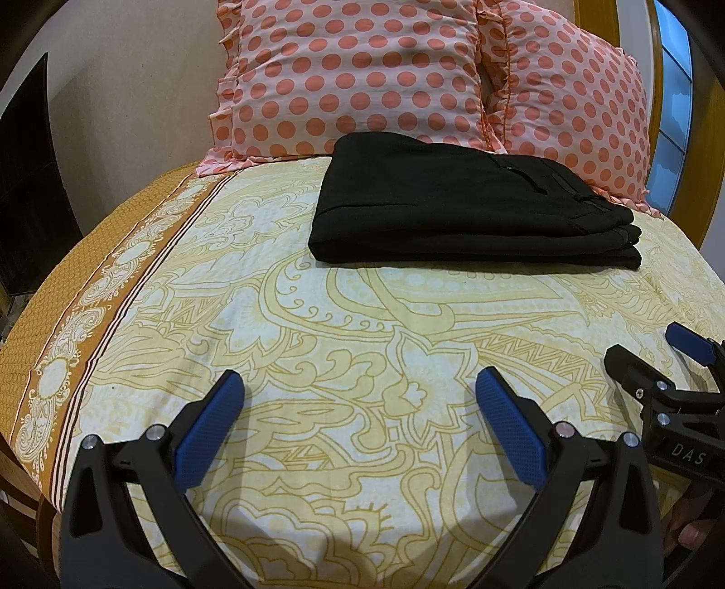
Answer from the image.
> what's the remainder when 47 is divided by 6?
5, since 6 x 7 = 42
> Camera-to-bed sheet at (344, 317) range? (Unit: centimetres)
13.6
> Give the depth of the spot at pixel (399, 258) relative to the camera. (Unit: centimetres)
16.9
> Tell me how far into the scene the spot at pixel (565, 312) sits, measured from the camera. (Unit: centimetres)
13.6
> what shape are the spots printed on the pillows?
round dots
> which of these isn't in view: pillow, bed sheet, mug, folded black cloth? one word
mug
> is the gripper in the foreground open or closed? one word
open
